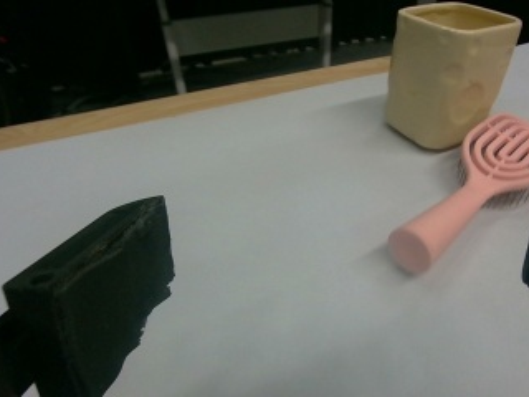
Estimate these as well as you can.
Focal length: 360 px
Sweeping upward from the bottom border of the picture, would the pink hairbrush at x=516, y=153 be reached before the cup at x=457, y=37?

yes

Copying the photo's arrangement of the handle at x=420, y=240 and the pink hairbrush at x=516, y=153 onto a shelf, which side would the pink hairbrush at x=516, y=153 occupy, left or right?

right

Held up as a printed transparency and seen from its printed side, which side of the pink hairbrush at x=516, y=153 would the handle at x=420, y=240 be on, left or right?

left

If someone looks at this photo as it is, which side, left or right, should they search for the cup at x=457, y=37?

right

